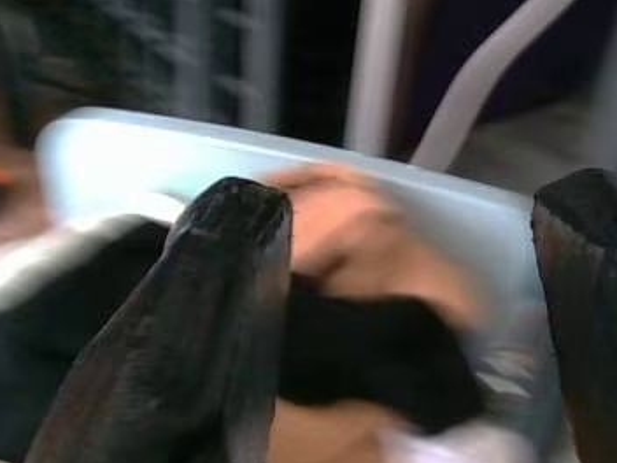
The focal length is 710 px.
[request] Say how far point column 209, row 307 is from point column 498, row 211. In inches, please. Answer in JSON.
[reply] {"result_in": 15.9}
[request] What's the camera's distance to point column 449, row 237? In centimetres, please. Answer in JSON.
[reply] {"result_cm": 45.9}
